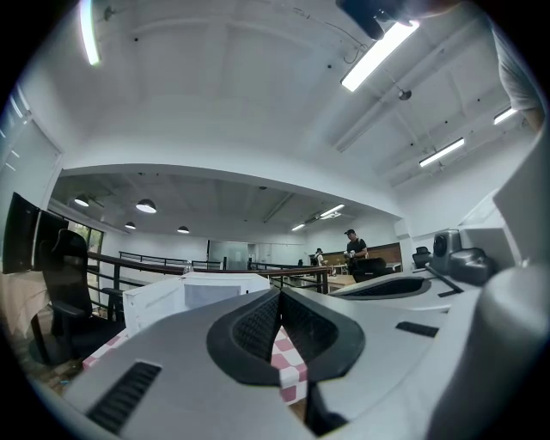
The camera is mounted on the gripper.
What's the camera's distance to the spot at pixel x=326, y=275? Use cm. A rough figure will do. 164 cm
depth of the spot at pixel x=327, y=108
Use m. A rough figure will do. 1.86 m
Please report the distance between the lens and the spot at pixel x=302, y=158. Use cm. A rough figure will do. 206 cm
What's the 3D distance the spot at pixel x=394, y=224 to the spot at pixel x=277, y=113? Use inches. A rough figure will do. 180 in
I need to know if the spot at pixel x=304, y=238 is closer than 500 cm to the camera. no
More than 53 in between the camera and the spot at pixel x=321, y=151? yes
